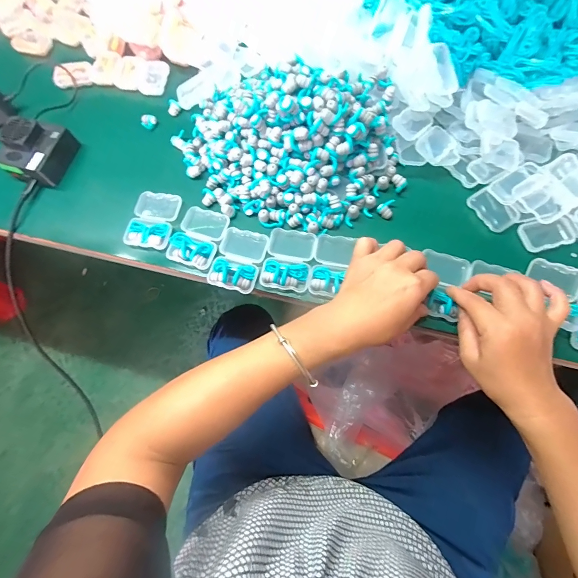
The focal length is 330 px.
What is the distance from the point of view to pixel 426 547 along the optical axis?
36.8 centimetres

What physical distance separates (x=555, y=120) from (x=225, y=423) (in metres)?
0.50

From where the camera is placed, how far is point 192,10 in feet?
1.64

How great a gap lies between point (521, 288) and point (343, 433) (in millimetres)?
335

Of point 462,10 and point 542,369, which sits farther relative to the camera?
point 462,10

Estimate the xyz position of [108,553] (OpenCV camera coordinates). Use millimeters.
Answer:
(-110, 161, 199)

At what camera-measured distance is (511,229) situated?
1.301 ft

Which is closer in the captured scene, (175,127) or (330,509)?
(330,509)

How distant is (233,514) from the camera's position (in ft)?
1.05

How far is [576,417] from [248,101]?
44.9cm

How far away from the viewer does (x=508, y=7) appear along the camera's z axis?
0.38 meters

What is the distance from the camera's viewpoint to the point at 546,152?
16.14 inches

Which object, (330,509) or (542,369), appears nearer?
(542,369)

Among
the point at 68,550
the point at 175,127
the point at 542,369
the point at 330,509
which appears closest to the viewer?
the point at 68,550

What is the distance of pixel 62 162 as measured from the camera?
1.482ft

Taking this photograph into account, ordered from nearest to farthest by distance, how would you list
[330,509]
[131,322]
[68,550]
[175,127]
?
1. [68,550]
2. [330,509]
3. [175,127]
4. [131,322]

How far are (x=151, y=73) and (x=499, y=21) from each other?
1.526 feet

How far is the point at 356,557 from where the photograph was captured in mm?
293

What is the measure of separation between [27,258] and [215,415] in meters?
1.16

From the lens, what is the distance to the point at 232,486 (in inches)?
17.47

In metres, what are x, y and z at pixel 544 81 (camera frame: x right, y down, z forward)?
(0.284, -0.231, 0.364)

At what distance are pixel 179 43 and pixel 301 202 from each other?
12.76 inches

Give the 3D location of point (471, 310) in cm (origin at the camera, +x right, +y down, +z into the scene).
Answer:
(17.7, 2.1, 31.9)
